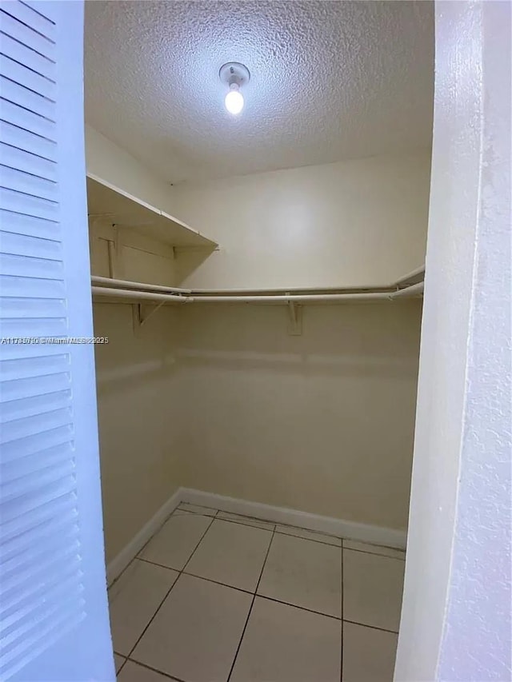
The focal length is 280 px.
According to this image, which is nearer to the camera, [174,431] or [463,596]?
[463,596]

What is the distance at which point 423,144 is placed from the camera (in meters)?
1.50

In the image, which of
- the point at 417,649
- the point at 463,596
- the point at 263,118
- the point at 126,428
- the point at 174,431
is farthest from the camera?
the point at 174,431

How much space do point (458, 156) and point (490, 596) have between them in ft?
1.94

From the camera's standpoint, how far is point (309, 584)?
1.50 m

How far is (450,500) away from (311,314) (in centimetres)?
146

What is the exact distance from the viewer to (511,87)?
315 mm

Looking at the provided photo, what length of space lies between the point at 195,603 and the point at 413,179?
252 cm

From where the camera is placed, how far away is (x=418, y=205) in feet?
5.10

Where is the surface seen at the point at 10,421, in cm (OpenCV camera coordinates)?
(-39, 13, 44)

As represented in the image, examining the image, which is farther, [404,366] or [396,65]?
[404,366]

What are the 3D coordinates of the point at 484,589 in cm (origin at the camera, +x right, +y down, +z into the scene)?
(30, 33, 36)

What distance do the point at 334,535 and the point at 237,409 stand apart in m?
1.04

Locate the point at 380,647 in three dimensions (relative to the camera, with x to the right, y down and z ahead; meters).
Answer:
(0.54, 1.33, 1.21)

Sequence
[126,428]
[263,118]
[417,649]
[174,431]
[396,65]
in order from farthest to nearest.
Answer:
[174,431], [126,428], [263,118], [396,65], [417,649]

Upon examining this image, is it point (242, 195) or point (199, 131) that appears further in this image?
point (242, 195)

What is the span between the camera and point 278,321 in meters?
1.85

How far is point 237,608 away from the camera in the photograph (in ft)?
4.53

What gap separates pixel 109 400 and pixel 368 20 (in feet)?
6.04

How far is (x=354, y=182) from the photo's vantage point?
1646 millimetres

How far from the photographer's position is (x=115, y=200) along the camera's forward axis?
1153 millimetres

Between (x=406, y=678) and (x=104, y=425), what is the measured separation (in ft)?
4.77

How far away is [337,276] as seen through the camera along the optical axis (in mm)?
1711
